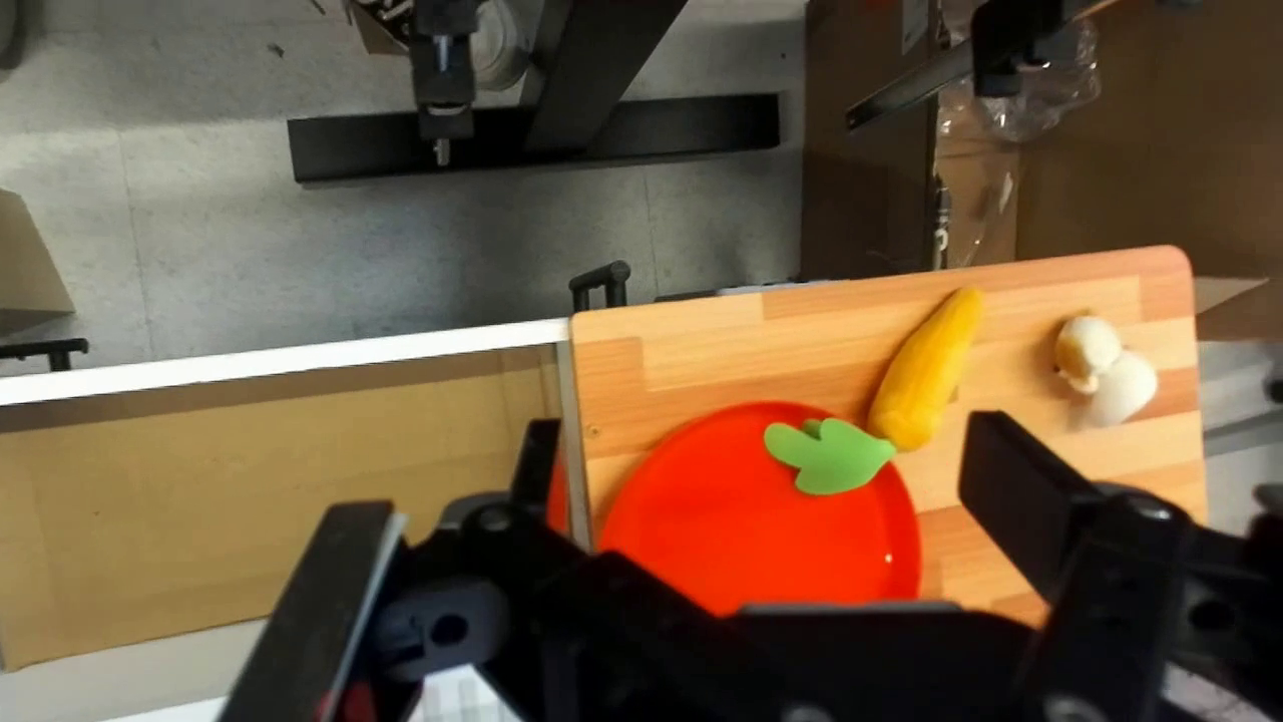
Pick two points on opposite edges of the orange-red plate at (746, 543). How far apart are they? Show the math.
True size ≈ 17.0 cm
Edges: (607, 519), (907, 495)
Apparent size = √((907 − 607)² + (519 − 495)²) = 301 px
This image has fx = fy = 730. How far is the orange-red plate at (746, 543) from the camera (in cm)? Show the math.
Depth = focal length × true size ÷ apparent size = 730 × 17.0 ÷ 301 = 41.2 cm
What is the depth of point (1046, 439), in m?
0.446
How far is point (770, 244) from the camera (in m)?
1.031
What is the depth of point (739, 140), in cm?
99.7
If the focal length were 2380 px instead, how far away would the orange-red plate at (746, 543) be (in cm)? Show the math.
Depth = focal length × true size ÷ apparent size = 2380 × 17.0 ÷ 301 = 134.4 cm
